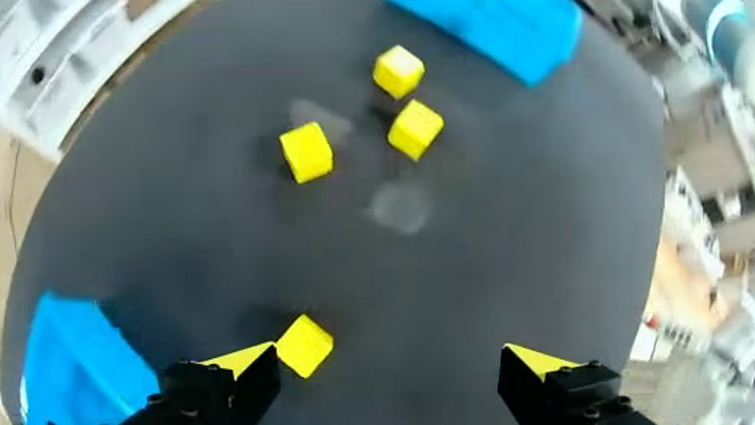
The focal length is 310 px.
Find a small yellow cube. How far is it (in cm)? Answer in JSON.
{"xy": [418, 124], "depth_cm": 23.0}
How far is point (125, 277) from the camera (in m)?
0.186
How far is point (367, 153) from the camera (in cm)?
25.0
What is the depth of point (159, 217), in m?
0.203
